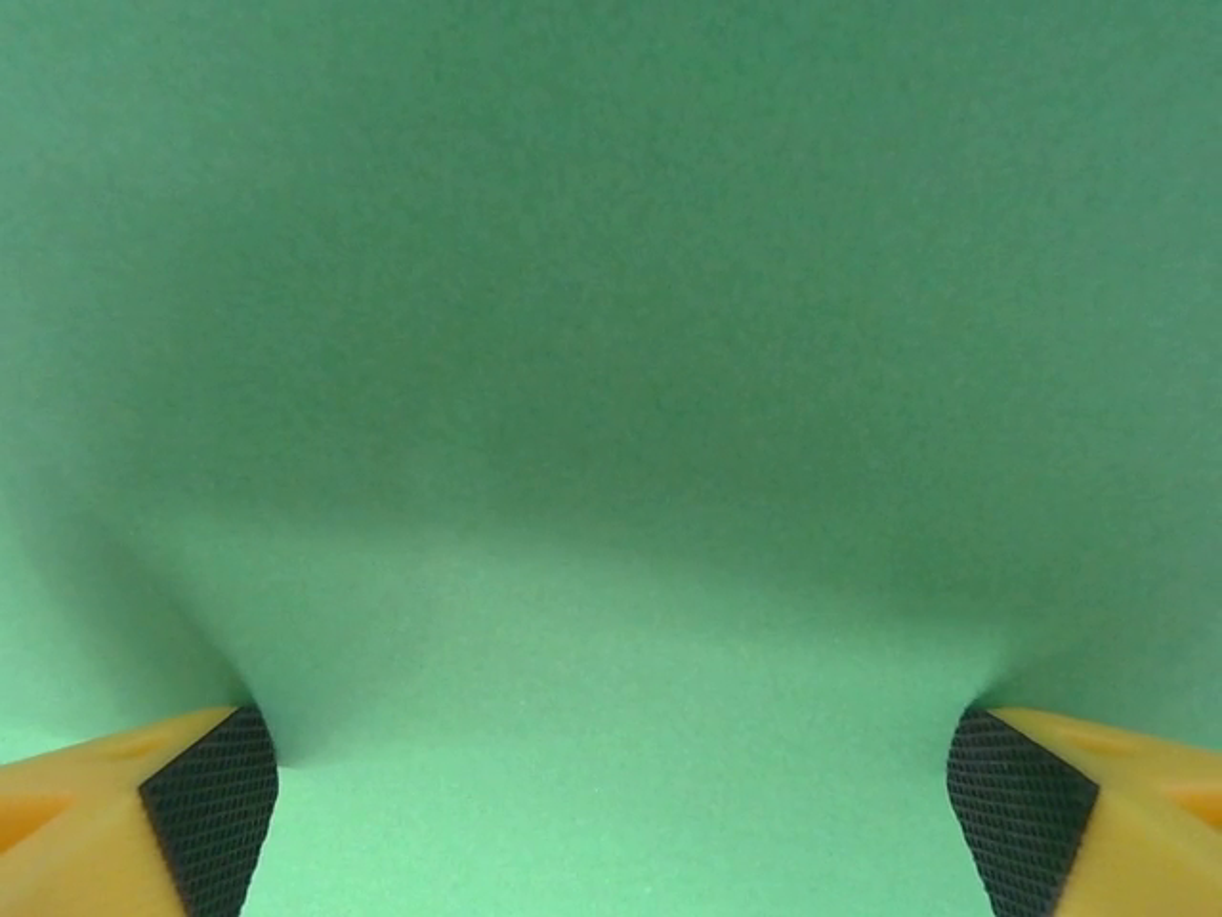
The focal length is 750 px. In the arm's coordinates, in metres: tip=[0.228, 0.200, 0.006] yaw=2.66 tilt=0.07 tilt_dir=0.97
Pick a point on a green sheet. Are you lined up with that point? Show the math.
Green sheet: pixel (613, 409)
Where the gripper would land: (614, 744)
Error right in the picture ~ 0.000 m
Error up in the picture ~ 0.047 m
Picture right, in the arm's axes = (cos(yaw), sin(yaw)) = (cos(2.66), sin(2.66)) = (-0.886, 0.463)
Picture up, in the arm's axes = (-sin(yaw), cos(yaw)) = (-0.463, -0.886)
Move = error right * picture right + error up * picture up = 0.000 * (-0.886, 0.463) + 0.047 * (-0.463, -0.886) = (-0.022, -0.042) m
Goal = tip + move = (0.228, 0.200) + (-0.022, -0.042) = (0.206, 0.158) m
Length of the move = sqrt((-0.022)**2 + (-0.042)**2) = 0.047 m
Lined up (within 0.02 m)? 0.047 >= 0.02, so no
